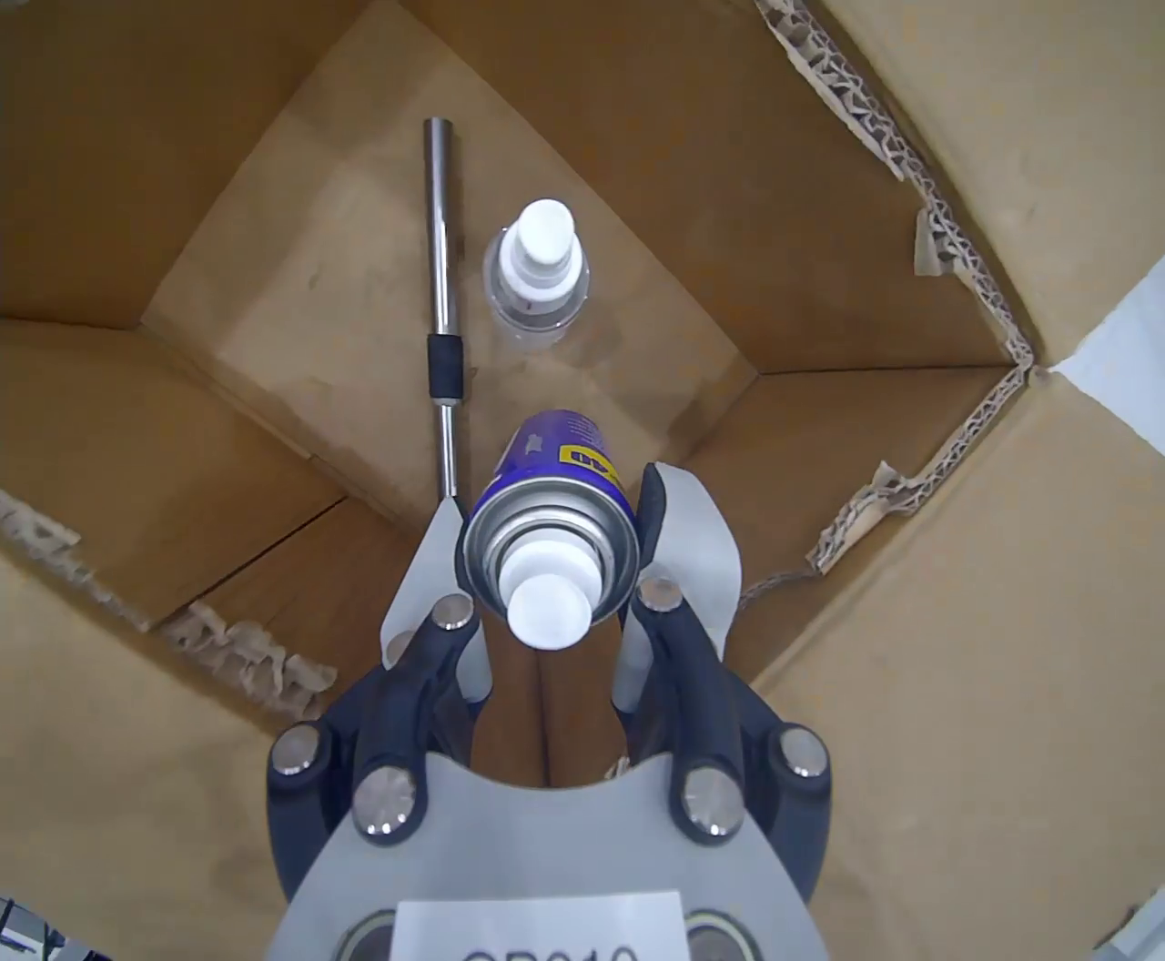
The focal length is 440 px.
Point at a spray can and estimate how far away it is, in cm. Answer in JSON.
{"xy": [548, 541], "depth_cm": 8.6}
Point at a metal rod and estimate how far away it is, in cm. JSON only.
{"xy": [439, 131], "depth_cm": 20.4}
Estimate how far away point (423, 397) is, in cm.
25.1
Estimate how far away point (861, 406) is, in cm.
17.2
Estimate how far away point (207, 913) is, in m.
0.130
